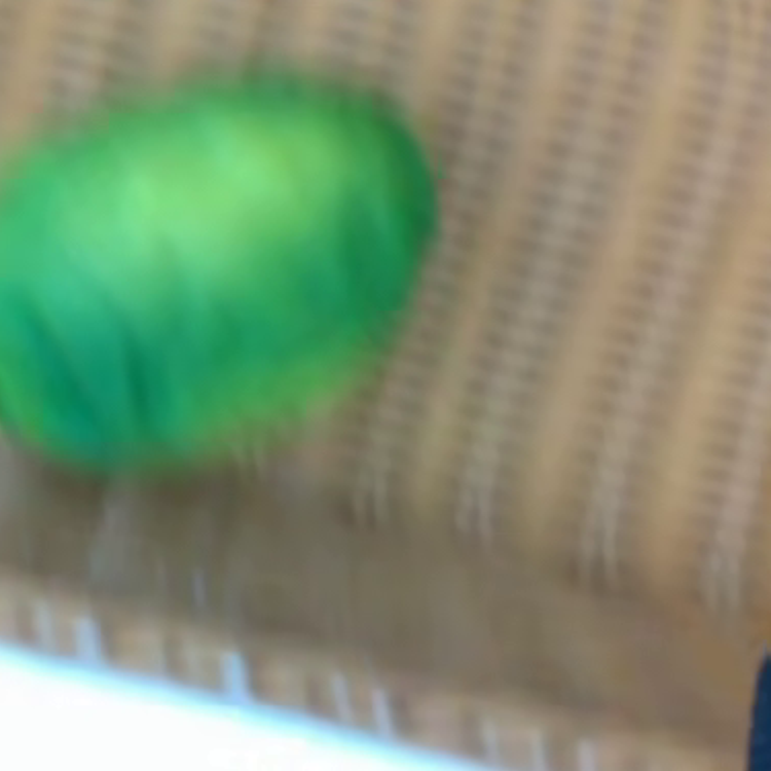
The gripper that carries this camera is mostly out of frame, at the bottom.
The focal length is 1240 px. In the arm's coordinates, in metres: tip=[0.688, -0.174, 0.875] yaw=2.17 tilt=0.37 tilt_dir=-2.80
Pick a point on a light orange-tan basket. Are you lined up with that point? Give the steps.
Light orange-tan basket: at (609, 225)
Where the gripper would land: (215, 589)
Error right in the image ≈ 0.084 m
Error up in the image ≈ 0.065 m
Image right, in the arm's axes = (cos(yaw), sin(yaw)) = (cos(2.17), sin(2.17)) = (-0.564, 0.826)
Image up, in the arm's axes = (-sin(yaw), cos(yaw)) = (-0.826, -0.564)
Move = error right × image right + error up × image up = 0.084 × (-0.564, 0.826) + 0.065 × (-0.826, -0.564) = (-0.101, 0.033) m
Target = tip + move = (0.688, -0.174) + (-0.101, 0.033) = (0.587, -0.141) m
Length of the move = √((-0.101)² + 0.033²) = 0.106 m
Lined up (within 0.02 m)? 0.106 ≥ 0.02, so no
